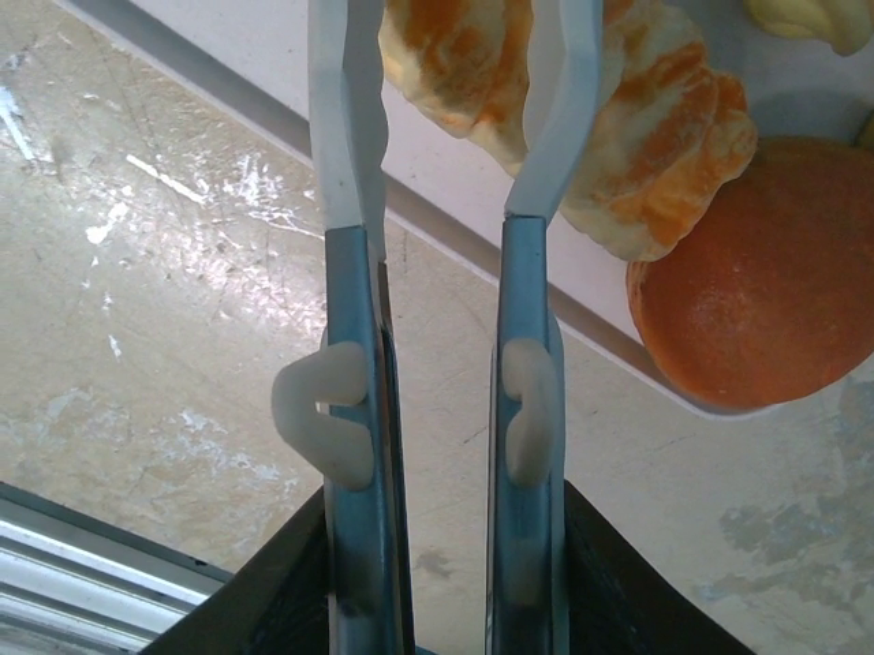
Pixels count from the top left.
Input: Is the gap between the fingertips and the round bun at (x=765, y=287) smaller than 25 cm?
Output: Yes
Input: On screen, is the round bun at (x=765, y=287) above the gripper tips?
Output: Yes
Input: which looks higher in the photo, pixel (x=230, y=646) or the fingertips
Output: The fingertips
